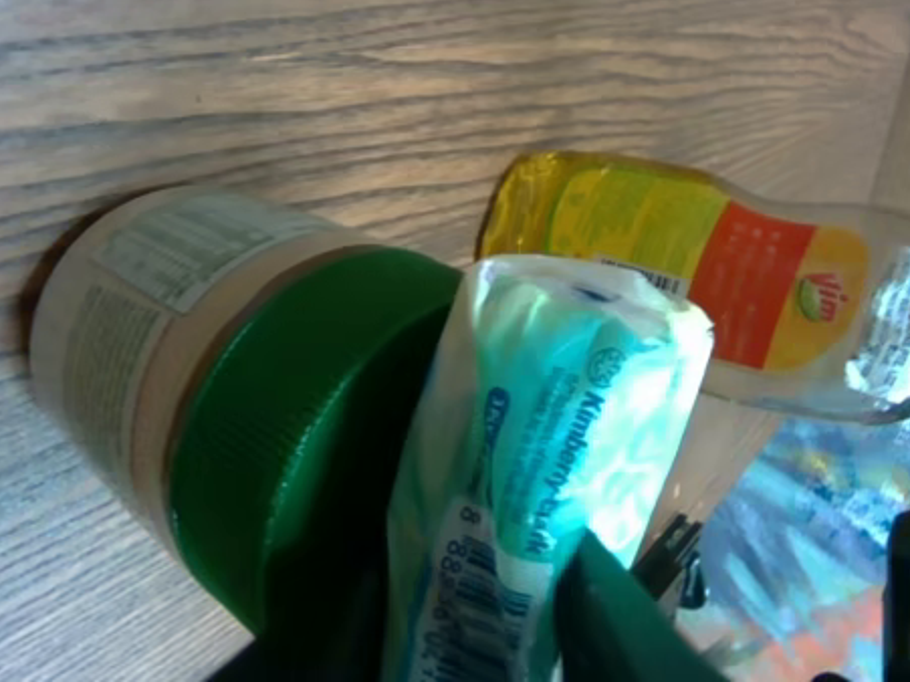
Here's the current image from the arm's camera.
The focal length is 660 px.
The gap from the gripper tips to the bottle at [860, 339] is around 117 millimeters.
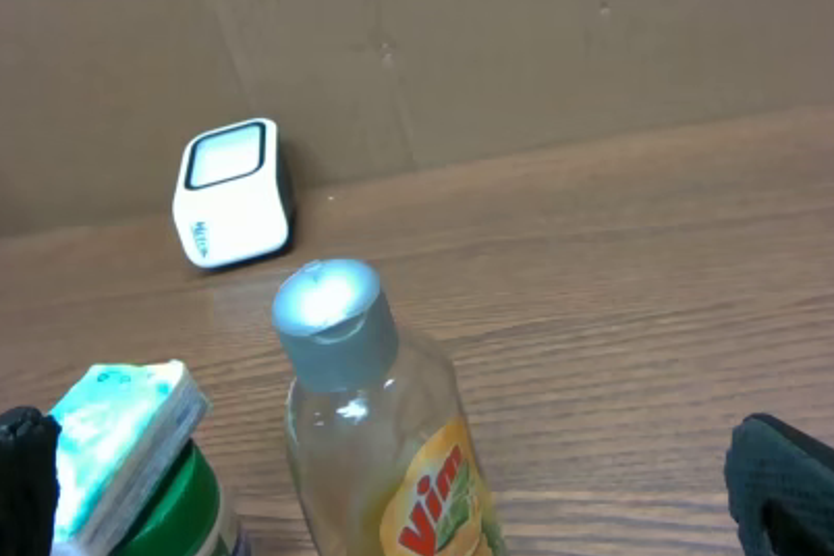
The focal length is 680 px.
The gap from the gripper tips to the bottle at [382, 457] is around 98 millimeters.
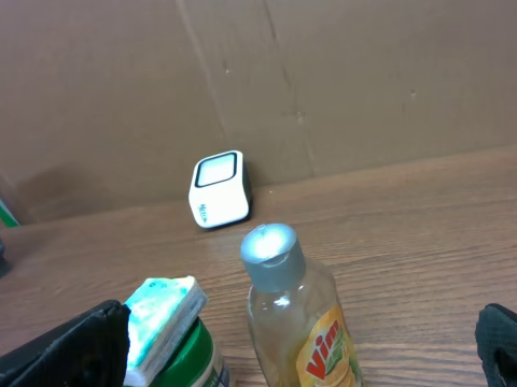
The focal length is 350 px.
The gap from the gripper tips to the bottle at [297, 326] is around 98 millimeters.
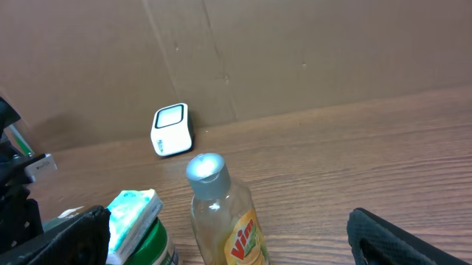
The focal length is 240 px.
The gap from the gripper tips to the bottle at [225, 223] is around 98 millimeters.
